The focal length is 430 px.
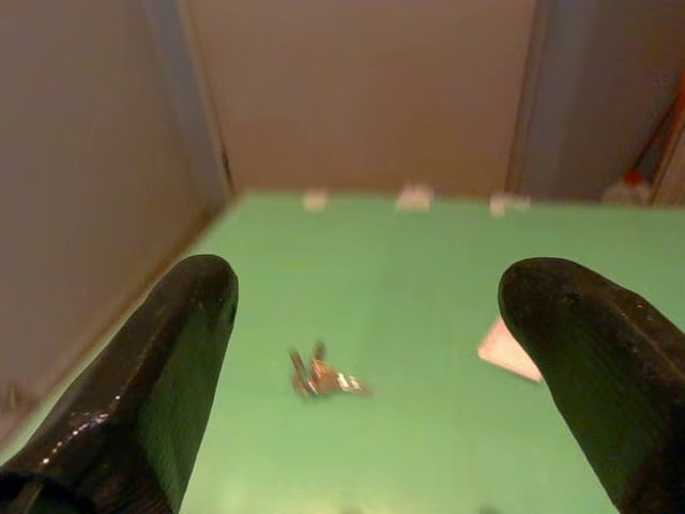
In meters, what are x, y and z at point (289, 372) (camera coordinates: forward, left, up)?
(0.352, 0.042, -0.096)

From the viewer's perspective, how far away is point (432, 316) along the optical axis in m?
0.394

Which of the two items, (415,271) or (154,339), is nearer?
(154,339)

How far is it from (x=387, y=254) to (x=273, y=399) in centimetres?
22.0

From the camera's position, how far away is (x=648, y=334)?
0.066m

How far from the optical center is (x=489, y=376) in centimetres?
33.2

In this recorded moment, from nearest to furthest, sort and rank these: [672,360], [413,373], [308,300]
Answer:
[672,360], [413,373], [308,300]

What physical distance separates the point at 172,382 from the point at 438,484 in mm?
252

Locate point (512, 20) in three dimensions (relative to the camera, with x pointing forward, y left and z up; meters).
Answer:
(0.942, -0.372, 0.507)

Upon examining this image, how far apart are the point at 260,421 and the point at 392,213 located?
33.2 centimetres

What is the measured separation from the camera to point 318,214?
582 mm

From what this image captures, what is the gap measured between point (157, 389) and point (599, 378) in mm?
70

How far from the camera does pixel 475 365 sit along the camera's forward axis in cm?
34.2

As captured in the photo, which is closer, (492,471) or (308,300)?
(492,471)

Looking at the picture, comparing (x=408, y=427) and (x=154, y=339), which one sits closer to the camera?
(x=154, y=339)

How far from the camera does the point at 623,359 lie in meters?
0.066

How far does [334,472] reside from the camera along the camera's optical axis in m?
0.281

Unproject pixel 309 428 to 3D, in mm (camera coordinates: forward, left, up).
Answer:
(308, 23, -125)

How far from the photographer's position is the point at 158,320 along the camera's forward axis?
7.1 cm

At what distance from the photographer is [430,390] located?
12.85 inches

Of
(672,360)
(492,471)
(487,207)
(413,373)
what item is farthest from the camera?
(487,207)

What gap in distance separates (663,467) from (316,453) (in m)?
0.260
